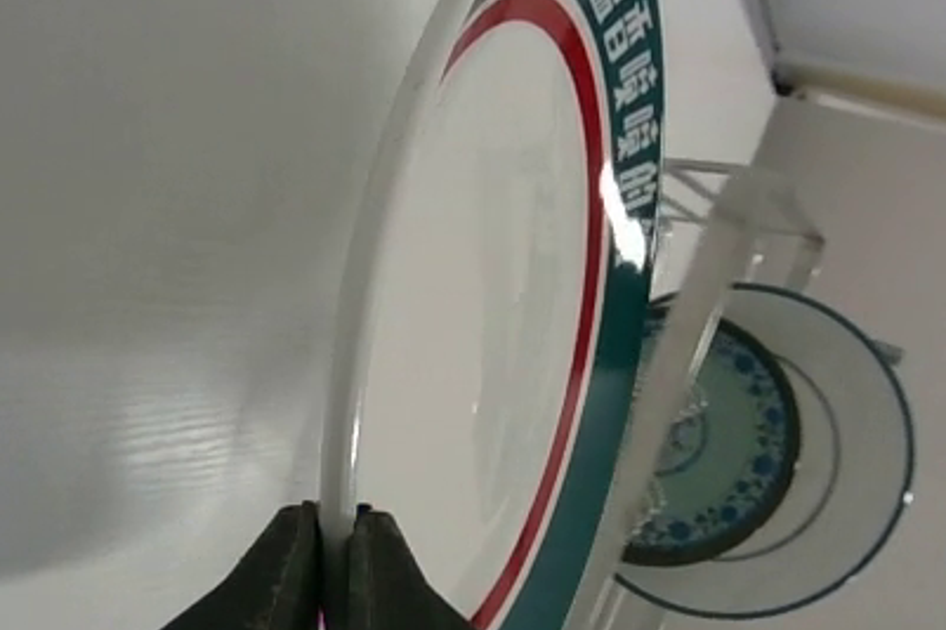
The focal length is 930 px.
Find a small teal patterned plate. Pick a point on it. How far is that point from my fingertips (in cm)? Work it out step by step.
Where the fingertips would meet: at (335, 522), depth ≈ 14.9 cm
Small teal patterned plate: at (727, 466), depth ≈ 53.2 cm
Forward = object depth - fingertip depth = 53.2 - 14.9 = 38.3 cm
Right of the fingertips ≈ 20.9 cm
Down from the fingertips ≈ 1.5 cm
Total distance = √(forward² + right² + down²) = √(38.3² + 20.9² + 1.5²) = 43.7 cm
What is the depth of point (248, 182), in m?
0.249
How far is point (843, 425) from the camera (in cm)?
52.7
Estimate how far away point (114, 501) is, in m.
0.249
